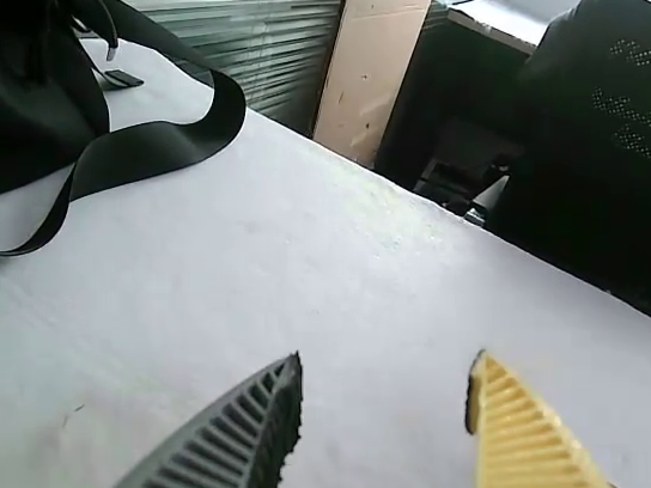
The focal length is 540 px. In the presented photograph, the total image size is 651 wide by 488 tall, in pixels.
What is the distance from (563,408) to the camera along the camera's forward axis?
0.938 ft

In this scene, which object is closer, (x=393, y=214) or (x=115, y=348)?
(x=115, y=348)

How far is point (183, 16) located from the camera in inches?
23.49

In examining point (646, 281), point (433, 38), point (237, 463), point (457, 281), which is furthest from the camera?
point (433, 38)

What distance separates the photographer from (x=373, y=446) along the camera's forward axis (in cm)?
23.6

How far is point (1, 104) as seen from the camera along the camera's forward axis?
0.867 feet

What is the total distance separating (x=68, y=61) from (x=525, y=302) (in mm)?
297

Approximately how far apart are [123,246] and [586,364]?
0.867 feet

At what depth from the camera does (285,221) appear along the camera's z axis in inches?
12.33

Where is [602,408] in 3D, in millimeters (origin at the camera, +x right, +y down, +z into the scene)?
(152, 90, 295)

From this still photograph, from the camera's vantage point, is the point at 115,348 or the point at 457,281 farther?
the point at 457,281

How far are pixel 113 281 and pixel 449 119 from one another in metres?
1.166

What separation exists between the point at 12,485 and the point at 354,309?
16.5 centimetres

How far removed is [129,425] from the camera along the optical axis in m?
0.209

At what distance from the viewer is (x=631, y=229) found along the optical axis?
47.2cm

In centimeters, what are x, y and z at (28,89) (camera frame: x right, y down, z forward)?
(-15.0, -7.8, 27.8)

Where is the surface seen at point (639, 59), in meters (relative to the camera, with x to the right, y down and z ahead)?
(0.236, -0.139, 0.407)

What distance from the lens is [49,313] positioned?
0.755 feet

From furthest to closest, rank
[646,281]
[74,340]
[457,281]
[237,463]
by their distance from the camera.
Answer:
1. [646,281]
2. [457,281]
3. [74,340]
4. [237,463]

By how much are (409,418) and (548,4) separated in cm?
185.1

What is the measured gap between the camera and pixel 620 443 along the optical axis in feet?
0.928

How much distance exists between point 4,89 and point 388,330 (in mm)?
225

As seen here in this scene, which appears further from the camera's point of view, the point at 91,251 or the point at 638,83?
the point at 638,83
